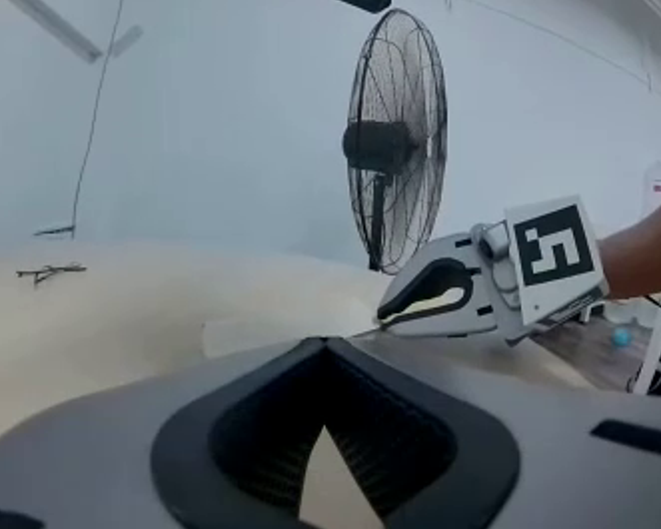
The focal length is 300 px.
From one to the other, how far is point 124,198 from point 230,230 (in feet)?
1.879

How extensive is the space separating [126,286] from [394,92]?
0.898 metres

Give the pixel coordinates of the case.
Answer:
[264,330]

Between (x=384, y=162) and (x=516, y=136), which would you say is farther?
(x=516, y=136)

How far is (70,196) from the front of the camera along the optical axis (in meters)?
1.072

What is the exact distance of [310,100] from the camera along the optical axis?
135.7cm

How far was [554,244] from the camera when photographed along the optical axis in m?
0.195

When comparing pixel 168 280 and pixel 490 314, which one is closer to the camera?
pixel 490 314

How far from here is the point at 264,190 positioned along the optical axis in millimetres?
1444

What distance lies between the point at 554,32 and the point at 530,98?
682 millimetres

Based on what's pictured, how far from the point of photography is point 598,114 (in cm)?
175.1

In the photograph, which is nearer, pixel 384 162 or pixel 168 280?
pixel 168 280

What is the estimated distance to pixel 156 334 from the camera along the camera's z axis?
30.2 cm

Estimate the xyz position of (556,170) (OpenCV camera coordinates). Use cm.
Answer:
(159.3, -57.5, 176.3)

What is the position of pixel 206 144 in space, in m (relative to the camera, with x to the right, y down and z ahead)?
(-0.614, -0.566, 1.325)

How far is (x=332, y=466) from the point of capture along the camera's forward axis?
0.624 ft

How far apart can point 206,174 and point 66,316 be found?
4.012 feet

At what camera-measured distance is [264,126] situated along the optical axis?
53.28 inches

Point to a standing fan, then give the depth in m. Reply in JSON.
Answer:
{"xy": [392, 156], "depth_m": 0.903}
